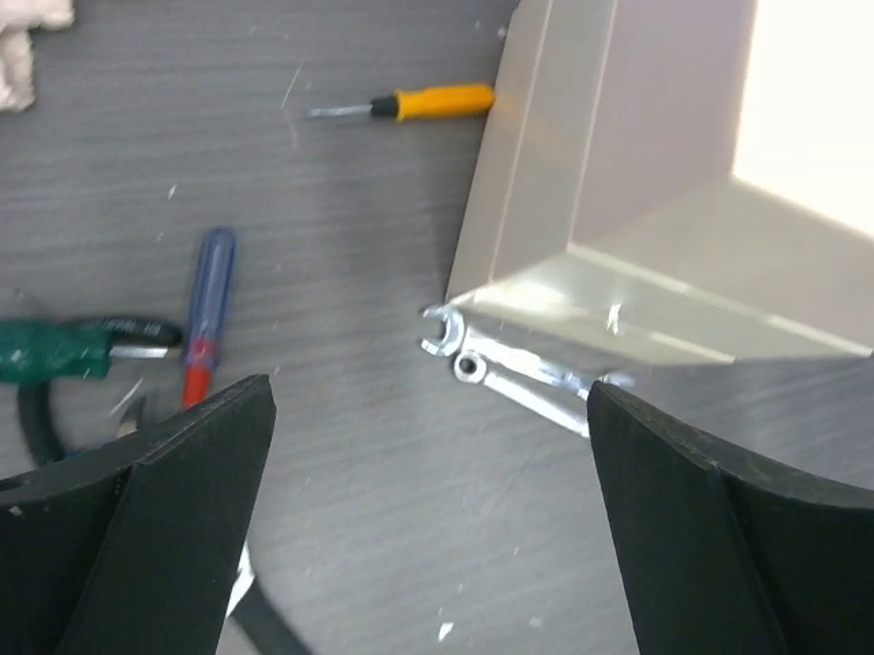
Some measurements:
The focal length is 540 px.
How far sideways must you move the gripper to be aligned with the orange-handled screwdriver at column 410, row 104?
left: 1.7 cm
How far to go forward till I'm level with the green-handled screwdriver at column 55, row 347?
roughly 7.8 cm
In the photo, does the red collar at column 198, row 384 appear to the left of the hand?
yes
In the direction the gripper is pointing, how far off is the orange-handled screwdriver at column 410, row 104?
roughly 25.8 cm
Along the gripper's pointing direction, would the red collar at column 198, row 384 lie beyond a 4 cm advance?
yes
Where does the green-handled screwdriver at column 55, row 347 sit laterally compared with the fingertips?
left: 18.7 cm
